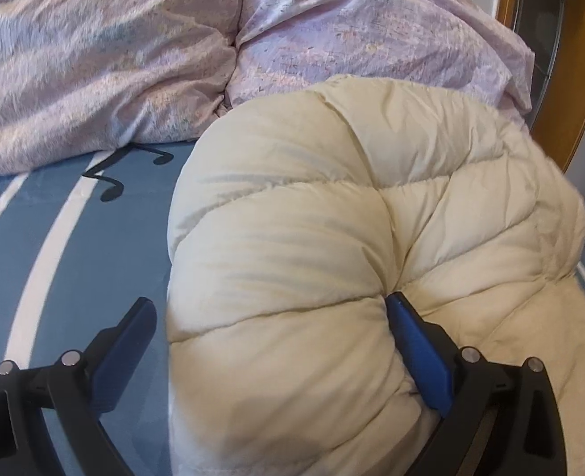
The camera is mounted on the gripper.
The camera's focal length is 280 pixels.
Q: Please tell me whether the point at (92, 325) or the point at (170, 44) is farther from the camera.
A: point at (170, 44)
Q: The point at (132, 152) is it farther from camera than the point at (117, 208)?
A: Yes
Q: Guess how far the point at (231, 39) is from the lens. I need it in millimeters. Number only.
A: 277
Q: From where this photo was taken, how far away is the point at (354, 54) in millimeters? Number only.
A: 250
Q: Where along the depth axis is the point at (270, 58), counting from the camera in millimeters? Number only.
A: 267
Q: Can you estimate how far the point at (354, 54) is from the point at (92, 325) in millimeters? Number only.
A: 347
Q: In the actual world, the point at (117, 208) is how far from the point at (231, 39) in millimeters? Number only.
A: 251
Q: Tell me how far it is between the point at (170, 44) and the point at (270, 58). I need it in millimeters. Number only.
A: 118
